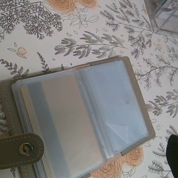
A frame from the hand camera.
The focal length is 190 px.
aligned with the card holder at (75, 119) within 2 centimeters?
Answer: no
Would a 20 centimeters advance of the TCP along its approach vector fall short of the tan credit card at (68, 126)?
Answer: no
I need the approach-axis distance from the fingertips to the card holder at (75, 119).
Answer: 70 millimeters
